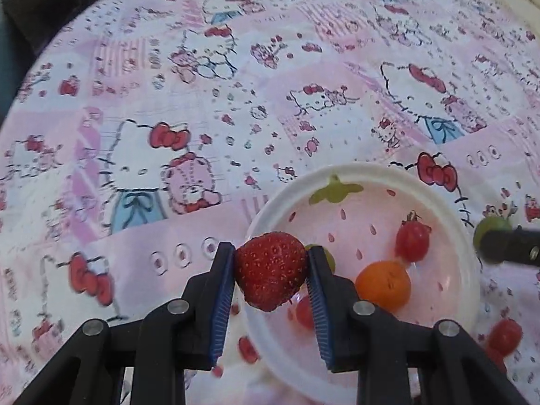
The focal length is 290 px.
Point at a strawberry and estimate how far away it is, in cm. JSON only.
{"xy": [271, 271], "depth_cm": 10.1}
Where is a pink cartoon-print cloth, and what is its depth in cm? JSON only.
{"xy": [170, 109], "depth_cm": 29.2}
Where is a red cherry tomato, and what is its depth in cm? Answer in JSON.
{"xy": [411, 242], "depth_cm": 20.7}
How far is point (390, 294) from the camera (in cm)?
17.6
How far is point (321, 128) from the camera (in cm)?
27.6
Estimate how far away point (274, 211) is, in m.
0.224
